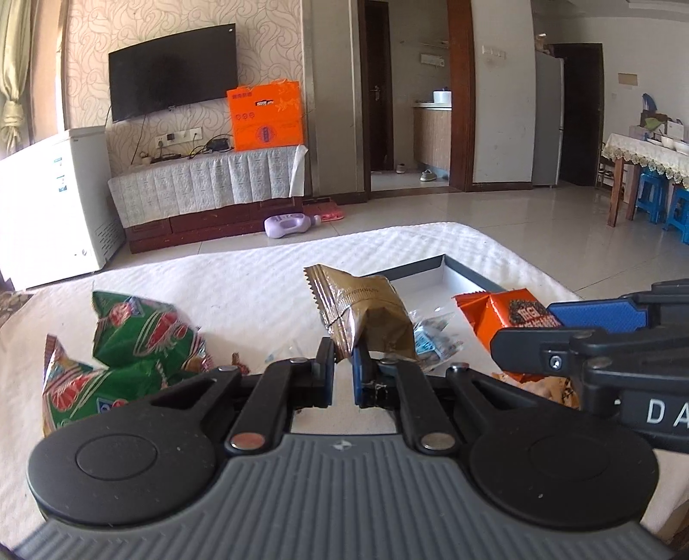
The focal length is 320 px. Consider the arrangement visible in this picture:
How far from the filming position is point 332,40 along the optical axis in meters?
1.844

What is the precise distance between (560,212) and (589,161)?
1.958 metres

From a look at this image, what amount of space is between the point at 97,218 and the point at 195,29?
1379 millimetres

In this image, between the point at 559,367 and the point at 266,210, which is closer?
the point at 559,367

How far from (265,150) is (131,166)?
1092 mm

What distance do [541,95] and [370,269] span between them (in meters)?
3.342

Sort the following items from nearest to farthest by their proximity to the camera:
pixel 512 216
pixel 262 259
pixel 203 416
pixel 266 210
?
pixel 203 416 < pixel 262 259 < pixel 266 210 < pixel 512 216

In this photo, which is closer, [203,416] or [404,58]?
[203,416]

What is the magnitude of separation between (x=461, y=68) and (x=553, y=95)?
1264 mm

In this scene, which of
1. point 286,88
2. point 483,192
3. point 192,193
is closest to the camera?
point 286,88

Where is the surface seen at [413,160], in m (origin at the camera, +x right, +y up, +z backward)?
(0.825, 1.314, -3.670)

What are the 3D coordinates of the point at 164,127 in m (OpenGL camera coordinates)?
(-1.245, 0.981, -1.820)

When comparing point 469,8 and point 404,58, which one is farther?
point 404,58

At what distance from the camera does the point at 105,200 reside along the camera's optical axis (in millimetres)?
1621

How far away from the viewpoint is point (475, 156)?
8.432ft

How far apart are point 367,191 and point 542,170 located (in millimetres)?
2038

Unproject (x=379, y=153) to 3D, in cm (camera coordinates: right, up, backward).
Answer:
(40.2, 135.5, -357.0)

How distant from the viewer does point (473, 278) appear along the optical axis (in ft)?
1.154

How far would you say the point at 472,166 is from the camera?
2.610 metres

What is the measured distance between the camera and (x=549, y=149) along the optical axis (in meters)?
2.786

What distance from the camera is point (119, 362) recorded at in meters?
0.191

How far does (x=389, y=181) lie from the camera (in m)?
3.043

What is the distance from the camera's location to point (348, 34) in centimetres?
184.4
